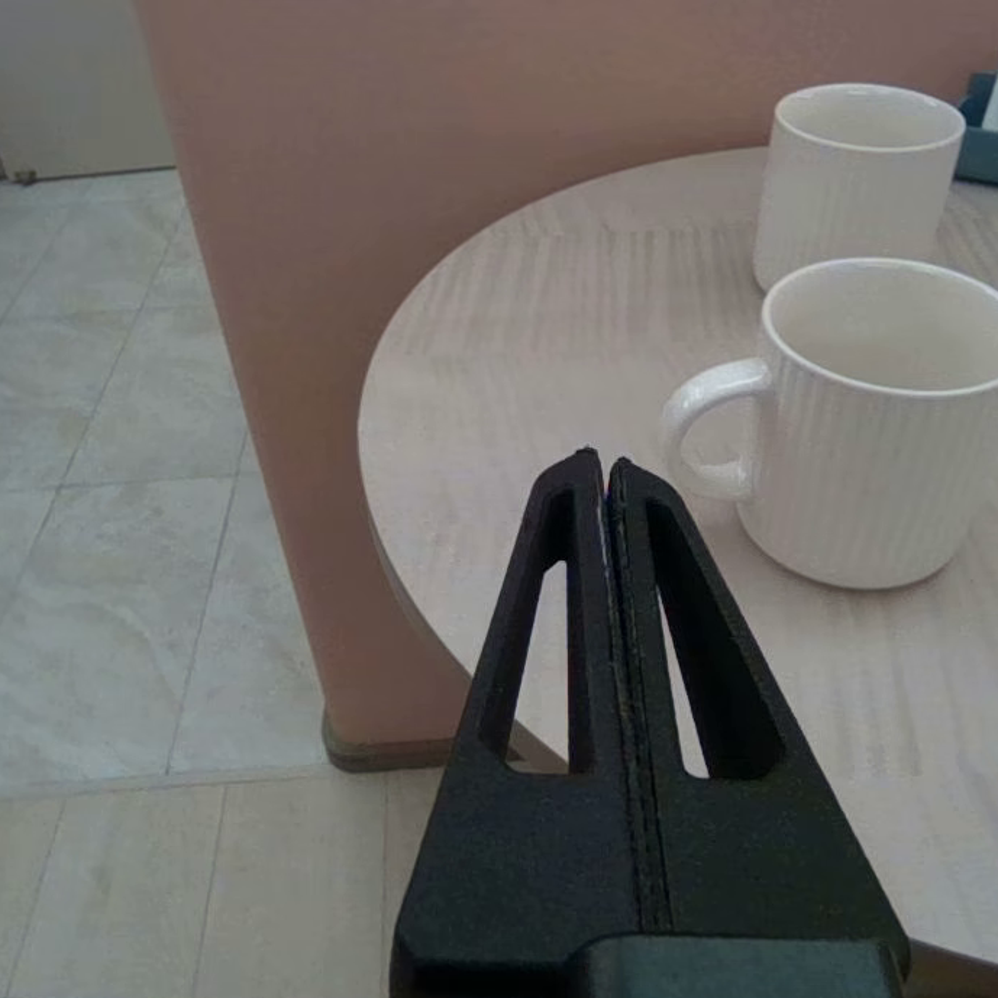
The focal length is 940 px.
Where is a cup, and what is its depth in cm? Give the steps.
Position in the image: (855, 181)
Opposite edges: (763, 179), (945, 202)
Apparent span = √((945 - 763)² + (202 - 179)²) = 183 px
Physical span ≈ 8.8 cm
Depth = focal length · physical span / apparent span = 940 · 8.8 / 183 = 45.2 cm
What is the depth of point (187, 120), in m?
0.610
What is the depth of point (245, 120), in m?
0.613
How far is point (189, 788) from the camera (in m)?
1.063
